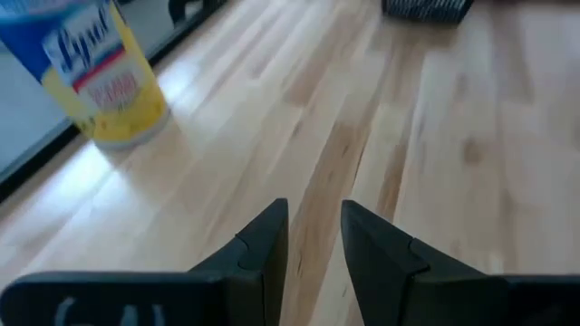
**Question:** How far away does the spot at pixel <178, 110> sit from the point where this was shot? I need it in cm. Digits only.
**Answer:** 41.6

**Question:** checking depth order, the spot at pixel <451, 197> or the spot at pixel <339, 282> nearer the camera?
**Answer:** spot at pixel <339, 282>

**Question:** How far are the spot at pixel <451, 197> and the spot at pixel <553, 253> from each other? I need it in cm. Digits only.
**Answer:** 8.7

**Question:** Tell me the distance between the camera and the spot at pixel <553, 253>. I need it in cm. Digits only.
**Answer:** 24.5

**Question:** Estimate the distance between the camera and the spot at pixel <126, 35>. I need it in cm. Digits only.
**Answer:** 30.9

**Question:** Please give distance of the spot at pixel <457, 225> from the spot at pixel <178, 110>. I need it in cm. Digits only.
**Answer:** 37.2

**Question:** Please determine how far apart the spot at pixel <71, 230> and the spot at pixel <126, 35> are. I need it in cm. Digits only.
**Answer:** 21.3

